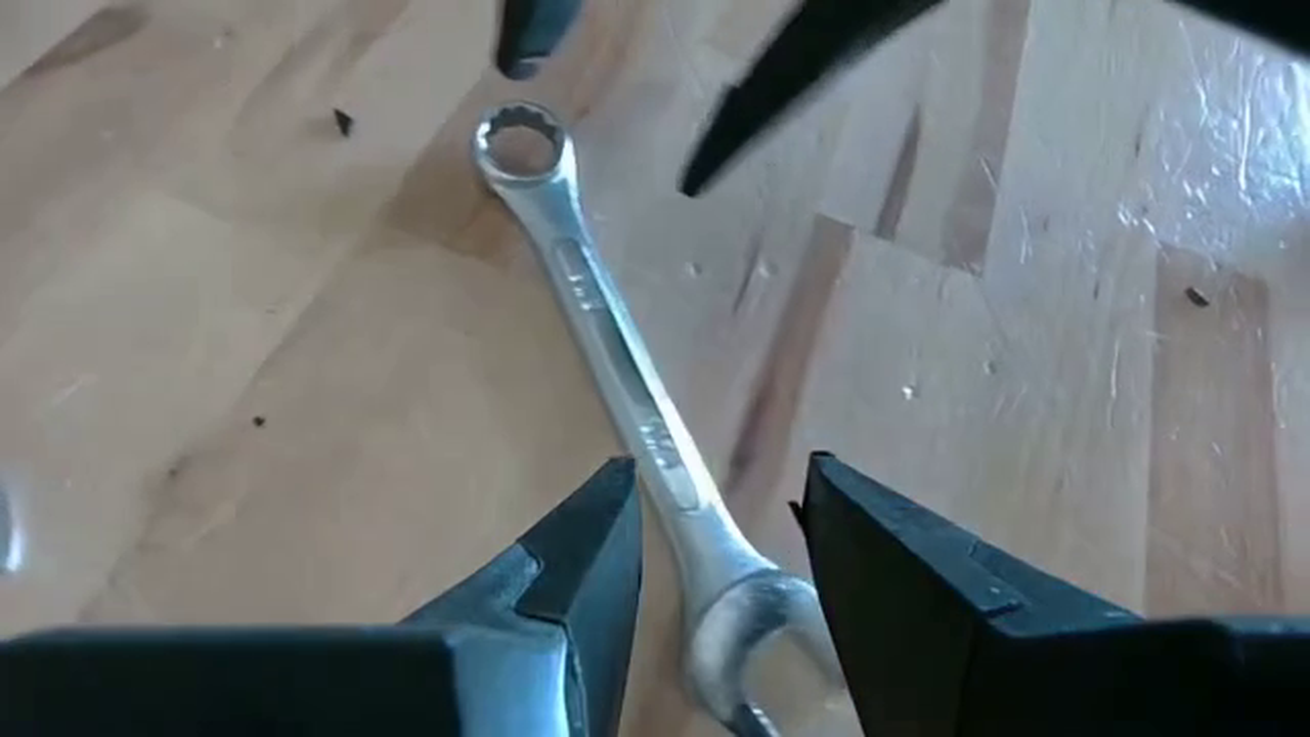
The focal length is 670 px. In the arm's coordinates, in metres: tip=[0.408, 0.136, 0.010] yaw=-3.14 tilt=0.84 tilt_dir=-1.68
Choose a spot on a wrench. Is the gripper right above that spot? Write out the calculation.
Wrench: pixel (748, 602)
Going straight down, the gripper lands at: (710, 512)
Error right in the image: about 0.006 m
Error up in the image: about -0.016 m
Image right, in the arm's axes = (cos(yaw), sin(yaw)) = (cos(-3.14), sin(-3.14)) = (-1.000, -0.002)
Image up, in the arm's axes = (-sin(yaw), cos(yaw)) = (0.002, -1.000)
Move = error right * image right + error up * image up = 0.006 * (-1.000, -0.002) + (-0.016) * (0.002, -1.000) = (-0.006, 0.016) m
New position = tip + move = (0.408, 0.136) + (-0.006, 0.016) = (0.402, 0.152) m
Distance to move = sqrt((-0.006)^2 + 0.016^2) = 0.017 m
Lined up (within 0.02 m)? 0.017 < 0.02, so yes
